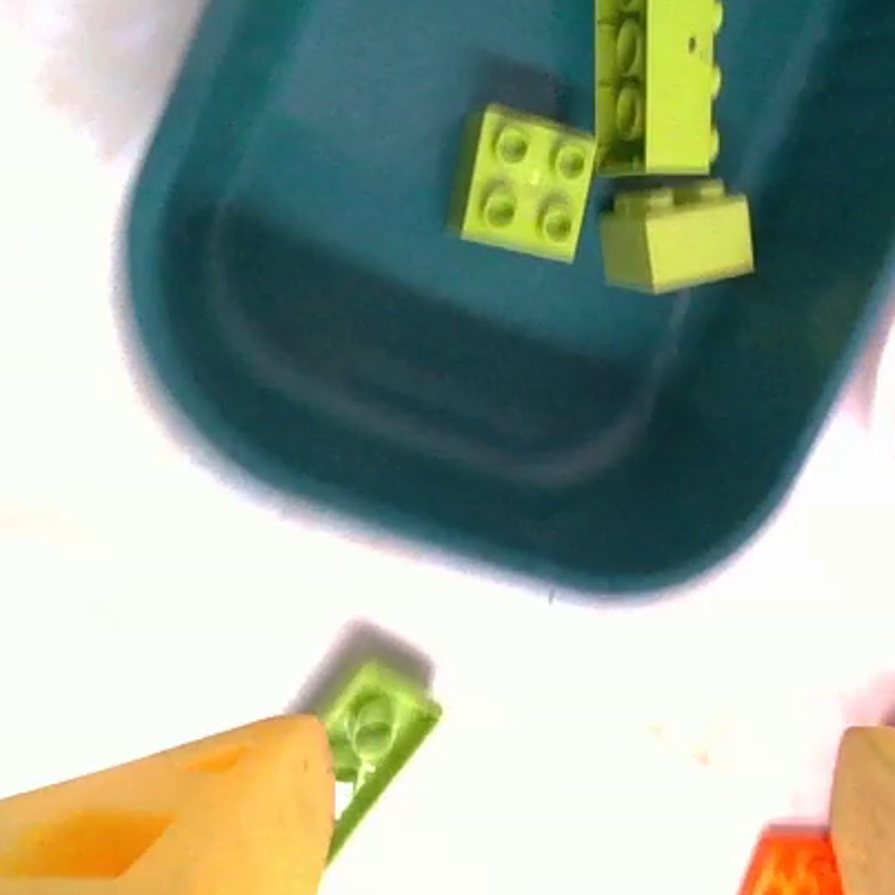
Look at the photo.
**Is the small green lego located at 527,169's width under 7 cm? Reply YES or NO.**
YES

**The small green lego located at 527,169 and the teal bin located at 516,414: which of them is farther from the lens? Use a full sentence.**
As for the small green lego located at 527,169 and the teal bin located at 516,414, the farther away is the teal bin.

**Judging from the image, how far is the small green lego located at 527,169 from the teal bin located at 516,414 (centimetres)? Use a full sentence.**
The straight-line distance between the small green lego located at 527,169 and the teal bin located at 516,414 is 7.0 cm.

